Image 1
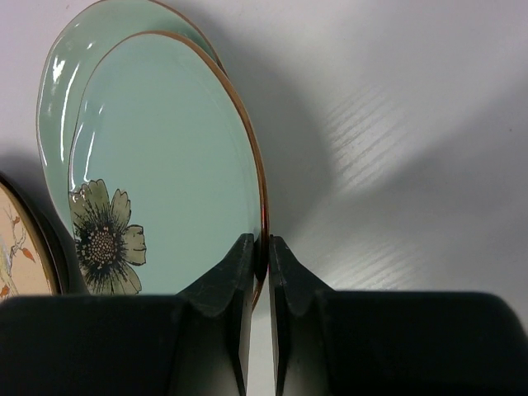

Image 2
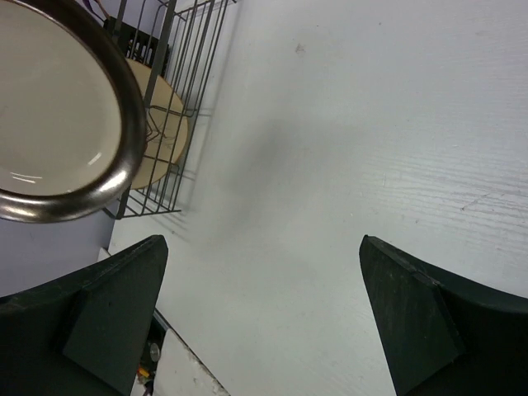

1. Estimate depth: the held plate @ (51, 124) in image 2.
About 11.3 inches
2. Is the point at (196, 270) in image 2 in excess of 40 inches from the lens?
No
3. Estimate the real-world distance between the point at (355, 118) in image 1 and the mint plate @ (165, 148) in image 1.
About 4.6 inches
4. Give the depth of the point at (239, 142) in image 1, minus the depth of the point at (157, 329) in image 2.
-14.6 inches
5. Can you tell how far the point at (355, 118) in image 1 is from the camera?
About 6.8 inches
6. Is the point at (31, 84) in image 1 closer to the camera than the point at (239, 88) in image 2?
Yes
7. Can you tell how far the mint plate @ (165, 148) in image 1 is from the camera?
About 8.2 inches
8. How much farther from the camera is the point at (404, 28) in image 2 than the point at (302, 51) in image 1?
4.9 inches
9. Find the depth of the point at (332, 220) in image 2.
About 12.9 inches
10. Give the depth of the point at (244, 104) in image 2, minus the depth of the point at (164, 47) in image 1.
10.9 inches
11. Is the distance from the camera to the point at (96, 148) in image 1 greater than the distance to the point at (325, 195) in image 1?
Yes
